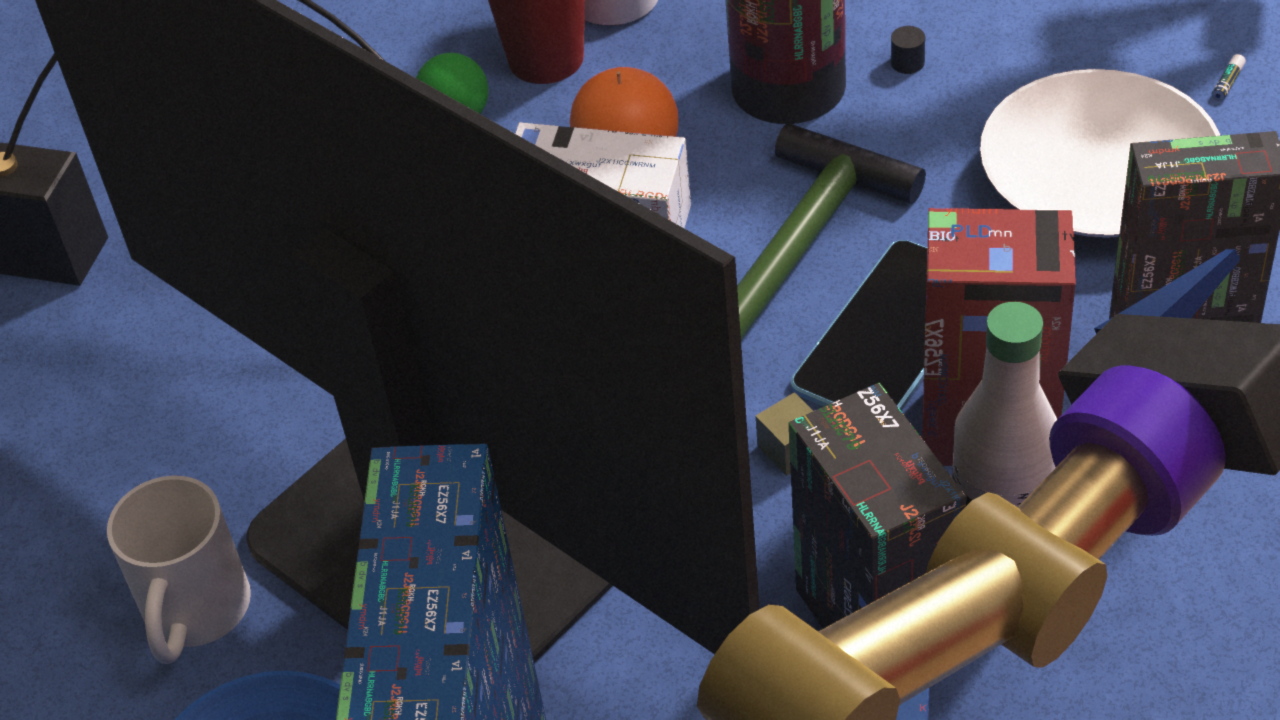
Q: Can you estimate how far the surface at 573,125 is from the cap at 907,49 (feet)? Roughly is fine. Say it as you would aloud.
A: One foot.
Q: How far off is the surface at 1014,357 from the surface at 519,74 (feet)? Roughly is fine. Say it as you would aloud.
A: Two feet.
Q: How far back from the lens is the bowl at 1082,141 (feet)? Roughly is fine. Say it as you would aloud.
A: Five feet.
